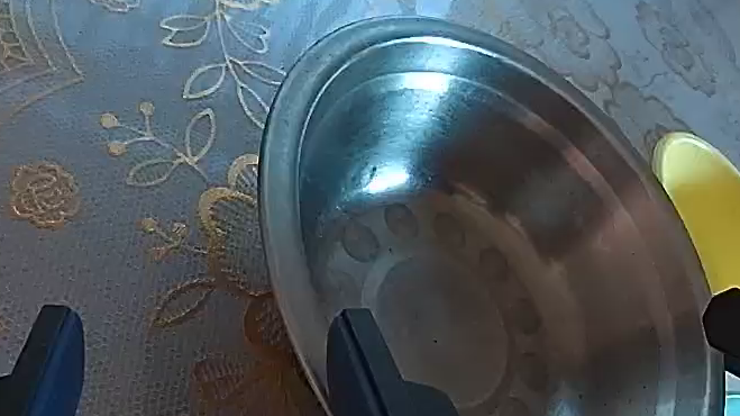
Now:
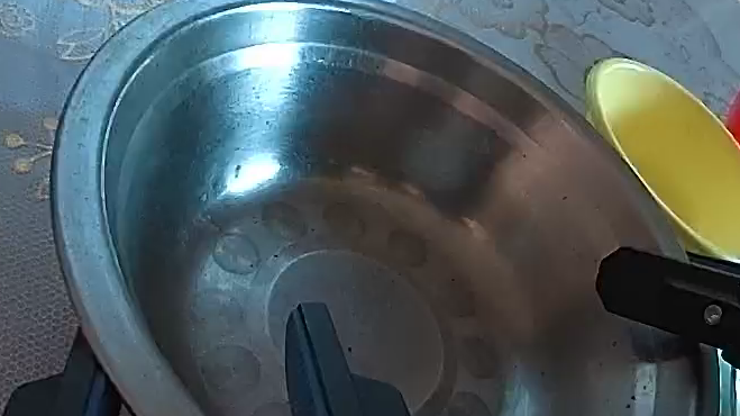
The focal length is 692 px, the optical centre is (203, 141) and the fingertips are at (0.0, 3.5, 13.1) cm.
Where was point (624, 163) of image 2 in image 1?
[686, 246]
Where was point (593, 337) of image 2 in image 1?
[628, 375]
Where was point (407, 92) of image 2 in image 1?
[529, 138]
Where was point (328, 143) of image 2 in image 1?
[450, 163]
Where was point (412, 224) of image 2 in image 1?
[502, 246]
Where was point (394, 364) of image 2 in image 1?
[461, 366]
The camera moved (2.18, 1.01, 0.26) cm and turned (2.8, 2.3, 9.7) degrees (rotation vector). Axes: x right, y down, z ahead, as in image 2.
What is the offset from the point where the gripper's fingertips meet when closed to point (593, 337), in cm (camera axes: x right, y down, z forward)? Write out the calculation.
In image 1: (628, 375)
Lens distortion: too large to triangulate
Estimated depth: about 17.4 cm
Right of the camera: about 11.4 cm
Down from the camera: about 5.8 cm
Offset = (right, down, depth) - fingertips = (11.4, 5.8, 17.4) - (0.0, 3.5, 13.1) = (11.4, 2.3, 4.3) cm
Between the fingers? no
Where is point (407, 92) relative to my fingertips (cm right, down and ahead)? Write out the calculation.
In image 1: (529, 138)
Lens distortion: too large to triangulate
Estimated depth: about 20.6 cm
Right of the camera = (x - centre x) * depth / focal length = (407 - 203) * 20.6 / 692 = 6.1 cm
Down from the camera = (y - centre y) * depth / focal length = (92 - 141) * 20.6 / 692 = -1.5 cm
Offset = (right, down, depth) - fingertips = (6.1, -1.5, 20.6) - (0.0, 3.5, 13.1) = (6.1, -5.0, 7.5) cm
Between the fingers? no
